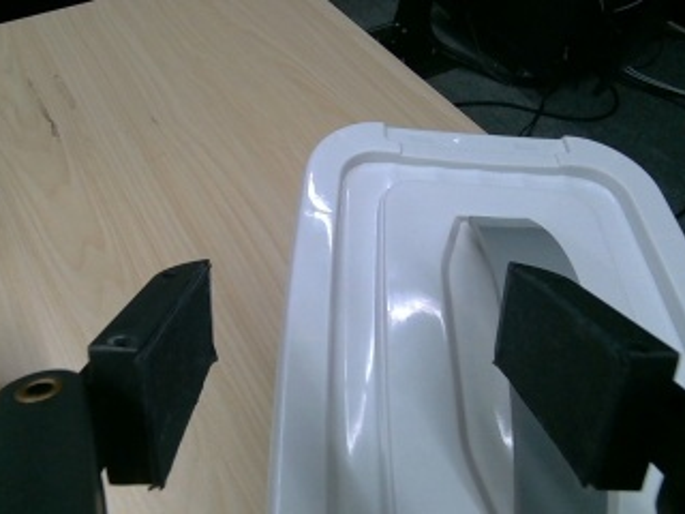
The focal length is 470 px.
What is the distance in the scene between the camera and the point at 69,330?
0.295m

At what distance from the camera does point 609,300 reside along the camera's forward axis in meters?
0.199

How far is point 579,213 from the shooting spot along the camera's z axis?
225mm

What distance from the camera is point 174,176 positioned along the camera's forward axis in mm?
378

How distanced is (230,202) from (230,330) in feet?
0.368

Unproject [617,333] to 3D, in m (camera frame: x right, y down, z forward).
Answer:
(0.041, 0.012, 0.073)

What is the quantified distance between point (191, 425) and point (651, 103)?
1962 mm

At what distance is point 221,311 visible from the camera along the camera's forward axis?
1.034ft

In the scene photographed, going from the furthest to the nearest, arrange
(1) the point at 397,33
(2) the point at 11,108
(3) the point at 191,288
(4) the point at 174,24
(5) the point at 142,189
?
(1) the point at 397,33
(4) the point at 174,24
(2) the point at 11,108
(5) the point at 142,189
(3) the point at 191,288

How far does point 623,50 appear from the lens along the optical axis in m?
1.702

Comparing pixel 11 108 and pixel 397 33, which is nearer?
pixel 11 108

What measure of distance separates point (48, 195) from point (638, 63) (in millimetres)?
2149

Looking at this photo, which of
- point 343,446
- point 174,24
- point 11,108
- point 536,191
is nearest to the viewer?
point 343,446

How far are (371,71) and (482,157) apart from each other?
29.0 cm

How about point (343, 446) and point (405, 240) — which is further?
point (405, 240)

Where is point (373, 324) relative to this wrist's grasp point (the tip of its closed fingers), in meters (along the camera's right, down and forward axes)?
(0.011, 0.019, 0.067)

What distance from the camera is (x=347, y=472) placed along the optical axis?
0.151m

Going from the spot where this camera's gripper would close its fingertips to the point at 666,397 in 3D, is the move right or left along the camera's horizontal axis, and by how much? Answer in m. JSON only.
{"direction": "right", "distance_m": 0.045}

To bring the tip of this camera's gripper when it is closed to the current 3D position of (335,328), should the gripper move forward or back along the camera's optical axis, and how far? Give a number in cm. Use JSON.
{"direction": "forward", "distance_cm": 6.2}

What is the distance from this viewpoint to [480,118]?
1.540 meters

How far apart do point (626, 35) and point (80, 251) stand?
1.907m

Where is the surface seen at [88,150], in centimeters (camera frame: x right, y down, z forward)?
(-21.8, -9.1, 38.4)

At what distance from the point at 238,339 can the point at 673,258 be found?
23.8 cm

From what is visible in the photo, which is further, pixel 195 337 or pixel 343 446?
pixel 343 446

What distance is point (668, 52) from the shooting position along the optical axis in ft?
6.319

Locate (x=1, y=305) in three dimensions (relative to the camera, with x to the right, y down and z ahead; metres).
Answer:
(-0.233, 0.033, 0.300)

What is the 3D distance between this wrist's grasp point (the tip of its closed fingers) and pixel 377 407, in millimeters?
68
